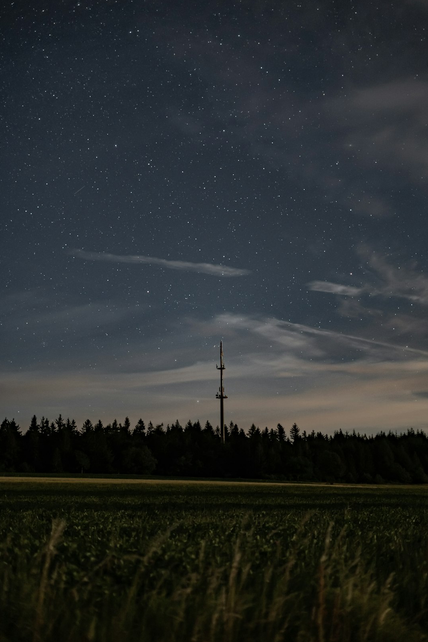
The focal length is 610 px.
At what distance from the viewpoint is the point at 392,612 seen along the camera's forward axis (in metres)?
6.85

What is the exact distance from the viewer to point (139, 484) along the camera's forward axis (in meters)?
58.2

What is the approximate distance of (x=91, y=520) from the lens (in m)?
13.9

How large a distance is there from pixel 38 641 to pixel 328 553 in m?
5.04

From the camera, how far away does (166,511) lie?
69.7ft

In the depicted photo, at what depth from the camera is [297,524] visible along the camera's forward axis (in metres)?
13.7

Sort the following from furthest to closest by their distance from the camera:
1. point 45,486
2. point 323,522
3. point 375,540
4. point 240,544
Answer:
point 45,486, point 323,522, point 375,540, point 240,544

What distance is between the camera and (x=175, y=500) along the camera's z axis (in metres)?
31.2

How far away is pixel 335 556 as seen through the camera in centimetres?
779

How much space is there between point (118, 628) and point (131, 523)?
8124mm

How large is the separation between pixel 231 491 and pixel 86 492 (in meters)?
12.3

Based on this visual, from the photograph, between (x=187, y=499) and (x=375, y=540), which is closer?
(x=375, y=540)

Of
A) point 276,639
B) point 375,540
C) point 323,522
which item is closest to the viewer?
point 276,639

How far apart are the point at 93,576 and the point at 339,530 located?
842cm

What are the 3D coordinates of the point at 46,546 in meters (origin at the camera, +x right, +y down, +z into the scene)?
(-1.93, 2.61, 6.99)

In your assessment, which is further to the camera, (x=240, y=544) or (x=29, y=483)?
(x=29, y=483)

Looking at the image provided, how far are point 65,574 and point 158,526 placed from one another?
5357 mm

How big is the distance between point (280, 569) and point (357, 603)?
2.95 ft

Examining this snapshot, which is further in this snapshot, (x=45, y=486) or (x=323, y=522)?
(x=45, y=486)

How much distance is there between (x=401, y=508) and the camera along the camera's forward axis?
87.5ft

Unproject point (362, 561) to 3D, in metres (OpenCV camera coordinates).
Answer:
(1.98, 3.20, 8.06)

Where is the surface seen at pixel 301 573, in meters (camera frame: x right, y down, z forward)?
(1.05, 3.06, 7.31)

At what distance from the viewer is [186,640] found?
18.2 feet
